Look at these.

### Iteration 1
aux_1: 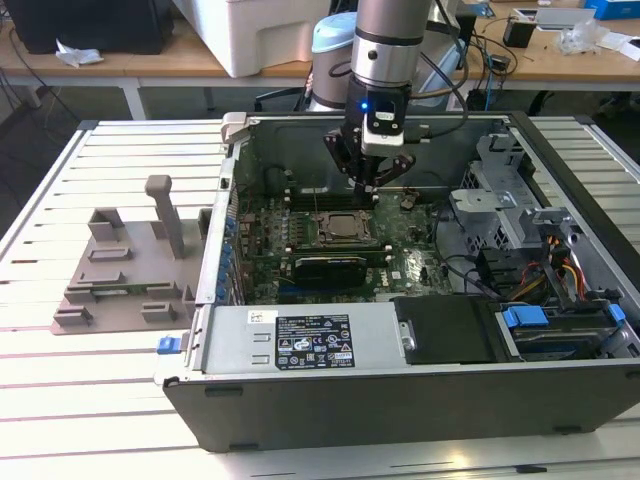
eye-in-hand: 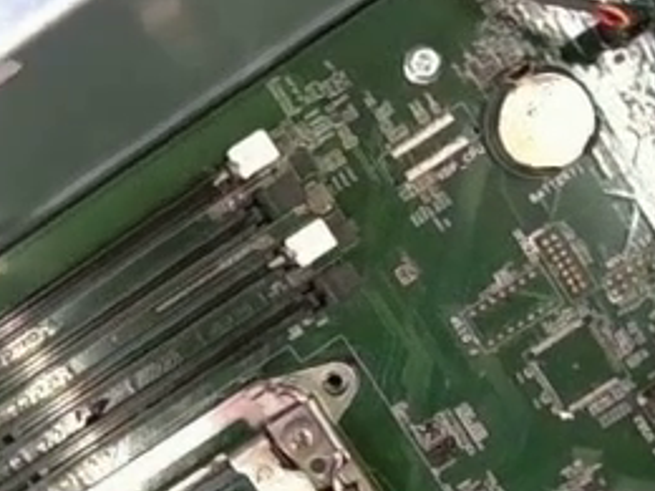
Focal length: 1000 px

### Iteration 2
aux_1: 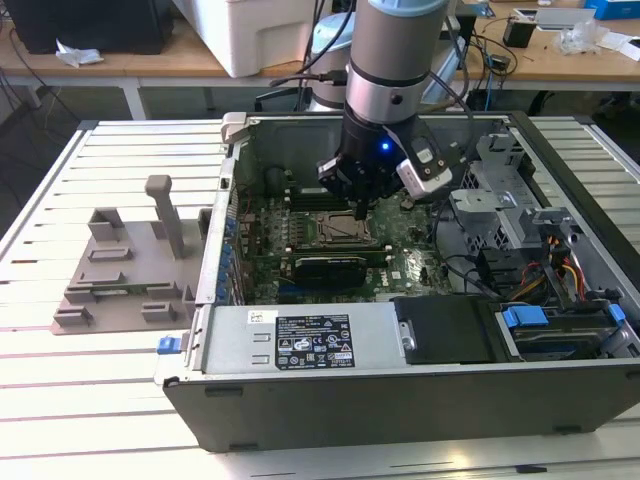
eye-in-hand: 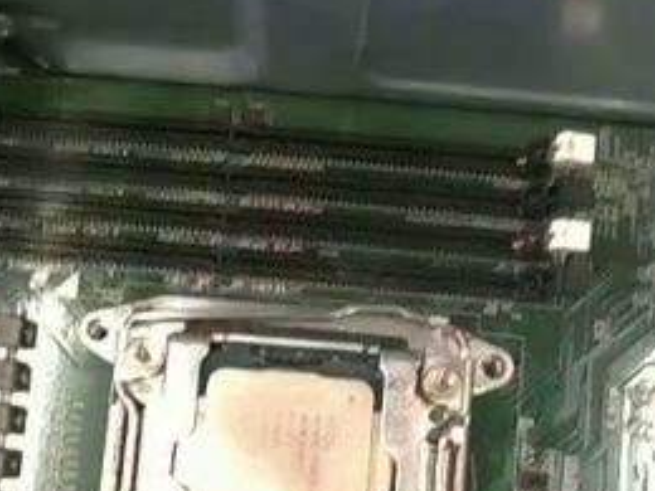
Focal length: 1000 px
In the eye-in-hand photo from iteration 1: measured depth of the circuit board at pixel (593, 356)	22.1 centimetres
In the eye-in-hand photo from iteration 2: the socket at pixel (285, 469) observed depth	22.4 centimetres
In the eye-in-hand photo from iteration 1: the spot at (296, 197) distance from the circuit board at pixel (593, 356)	7.6 centimetres
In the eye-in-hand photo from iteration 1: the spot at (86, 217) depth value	21.4 centimetres
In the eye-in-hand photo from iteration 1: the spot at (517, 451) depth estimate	22.0 centimetres
